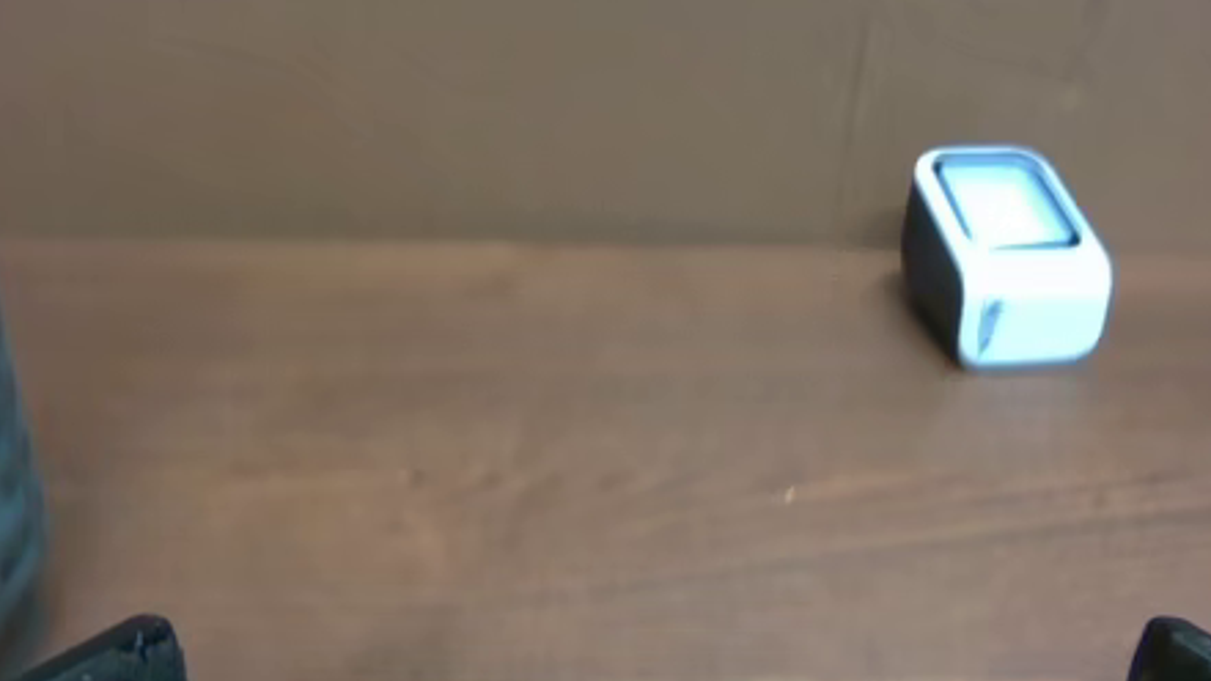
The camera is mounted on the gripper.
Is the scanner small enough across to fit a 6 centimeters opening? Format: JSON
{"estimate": false}
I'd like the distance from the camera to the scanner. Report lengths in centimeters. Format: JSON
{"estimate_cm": 49.5}
